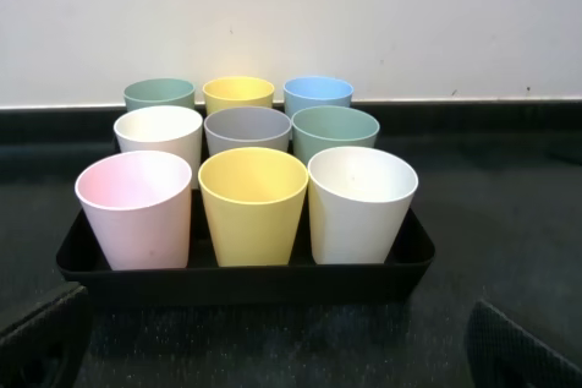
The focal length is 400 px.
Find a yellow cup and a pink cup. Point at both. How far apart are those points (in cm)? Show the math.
Yellow cup: at (251, 178), depth ≈ 31.5 cm
Pink cup: at (132, 187), depth ≈ 30.1 cm
Offset across the image ≈ 9.0 cm
Depth offset = 31.5 − 30.1 = 1.4 cm
Straight-line distance = √(offset across the image² + depth offset²) = √(9.0² + 1.4²) = 9.1 cm
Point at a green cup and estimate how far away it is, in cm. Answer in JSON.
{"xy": [330, 126], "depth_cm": 39.8}
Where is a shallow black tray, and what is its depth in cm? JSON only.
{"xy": [206, 284], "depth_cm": 27.8}
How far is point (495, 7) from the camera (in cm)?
47.3
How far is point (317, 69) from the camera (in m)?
0.483
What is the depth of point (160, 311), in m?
0.287
